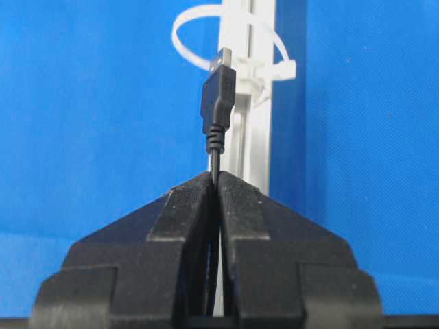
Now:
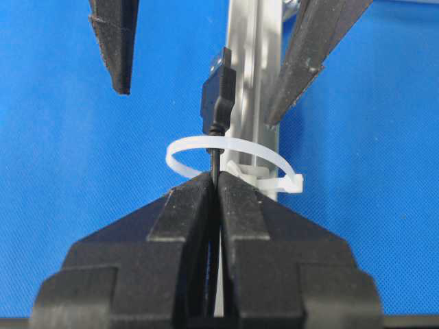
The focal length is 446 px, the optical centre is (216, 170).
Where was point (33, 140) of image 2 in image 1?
[49, 50]
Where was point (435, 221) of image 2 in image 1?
[418, 120]
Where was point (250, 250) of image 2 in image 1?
on the gripper
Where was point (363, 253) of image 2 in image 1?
[352, 146]
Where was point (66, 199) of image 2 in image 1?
[80, 100]
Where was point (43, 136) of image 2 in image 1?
[58, 47]
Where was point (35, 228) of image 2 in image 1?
[52, 125]
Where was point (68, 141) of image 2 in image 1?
[81, 51]
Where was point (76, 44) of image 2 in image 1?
out of view
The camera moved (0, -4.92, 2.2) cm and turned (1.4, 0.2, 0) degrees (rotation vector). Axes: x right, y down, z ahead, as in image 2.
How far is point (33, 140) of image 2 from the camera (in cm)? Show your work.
Match in image 1: (49, 50)
Lens distortion: small
Corrected for the turn = (49, 50) rotated by (-1.4, -0.2, 0) degrees = (48, 61)
Parallax in y = 61 - 140 = -79 px
Pixels from centre = 61 - 170 = -109 px
Depth = (focal length * move down - pixels from centre * move ahead) / parallax = (446 * (-4.92) - (-109) * 2.2) / (-79) = (-2194.32 - (-239.8)) / (-79) = -1954.52 / (-79) = 24.7 cm
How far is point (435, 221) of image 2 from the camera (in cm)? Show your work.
Match in image 1: (418, 120)
Lens distortion: small
Corrected for the turn = (418, 120) rotated by (-1.4, -0.2, 0) degrees = (416, 131)
Parallax in y = 131 - 221 = -90 px
Pixels from centre = 131 - 170 = -39 px
Depth = (focal length * move down - pixels from centre * move ahead) / parallax = (446 * (-4.92) - (-39) * 2.2) / (-90) = (-2194.32 - (-85.8)) / (-90) = -2108.52 / (-90) = 23.4 cm
